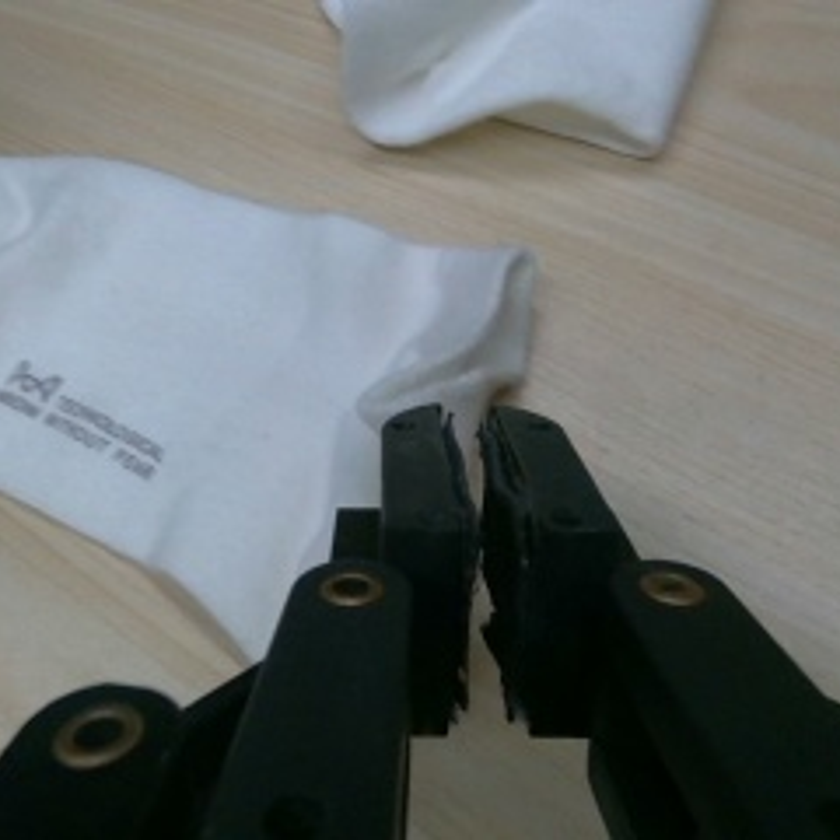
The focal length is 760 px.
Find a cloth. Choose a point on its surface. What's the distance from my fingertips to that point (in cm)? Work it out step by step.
Where the fingertips would meet: at (457, 463), depth: about 11.2 cm
Cloth: at (572, 68), depth: about 15.8 cm
Forward = object depth - fingertip depth = 15.8 - 11.2 = 4.6 cm
Right of the fingertips: about 2.8 cm
Down from the fingertips: about -8.0 cm
Straight-line distance = sqrt(forward^2 + right^2 + down^2) = sqrt(4.6^2 + 2.8^2 + (-8.0)^2) = 9.6 cm
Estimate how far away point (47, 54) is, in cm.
21.3
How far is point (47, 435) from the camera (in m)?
0.153
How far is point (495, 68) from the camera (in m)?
0.160
